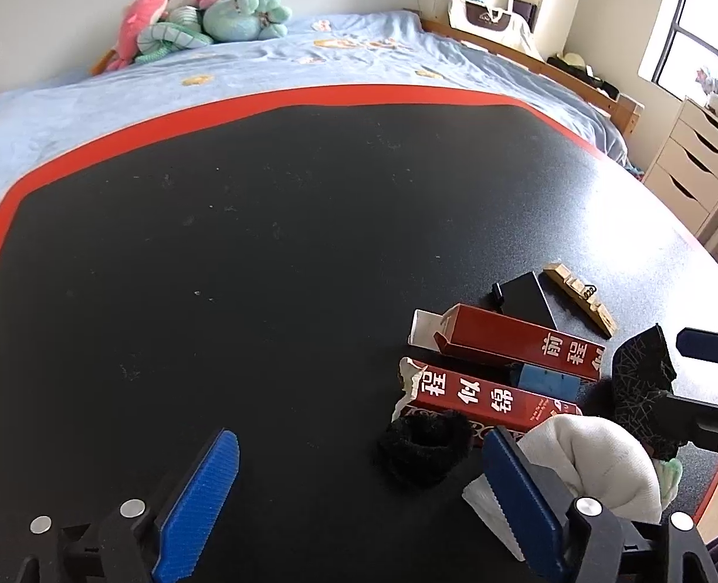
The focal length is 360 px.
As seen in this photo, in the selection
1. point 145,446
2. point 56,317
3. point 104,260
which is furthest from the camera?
point 104,260

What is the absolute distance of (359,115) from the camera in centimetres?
33.2

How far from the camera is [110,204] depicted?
21.3cm

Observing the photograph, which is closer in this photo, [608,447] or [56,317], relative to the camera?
[608,447]

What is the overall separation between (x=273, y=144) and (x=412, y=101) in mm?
202

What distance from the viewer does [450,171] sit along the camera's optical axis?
0.271 m

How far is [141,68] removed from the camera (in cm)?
76.2

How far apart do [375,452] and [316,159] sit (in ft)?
0.699

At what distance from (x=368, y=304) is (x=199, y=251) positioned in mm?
98

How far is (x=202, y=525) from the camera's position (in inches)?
2.87

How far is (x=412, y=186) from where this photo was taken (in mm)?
247

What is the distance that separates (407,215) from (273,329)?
0.114m

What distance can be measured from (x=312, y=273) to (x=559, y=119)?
75.9 centimetres

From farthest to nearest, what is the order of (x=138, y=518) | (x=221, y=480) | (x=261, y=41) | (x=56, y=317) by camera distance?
(x=261, y=41) → (x=56, y=317) → (x=221, y=480) → (x=138, y=518)

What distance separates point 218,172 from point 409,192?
13.7 centimetres

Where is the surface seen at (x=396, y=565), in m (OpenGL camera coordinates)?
(0.013, -0.092, -0.097)

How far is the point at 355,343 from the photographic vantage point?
15.6 cm

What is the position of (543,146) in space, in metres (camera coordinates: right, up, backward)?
(0.210, 0.175, -0.356)

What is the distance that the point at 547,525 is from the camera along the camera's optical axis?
0.061m

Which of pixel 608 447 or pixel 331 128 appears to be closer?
pixel 608 447

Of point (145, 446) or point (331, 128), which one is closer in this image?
point (145, 446)

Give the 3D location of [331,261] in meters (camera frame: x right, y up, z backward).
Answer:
(-0.014, 0.016, -0.188)

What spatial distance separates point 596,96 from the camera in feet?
2.488
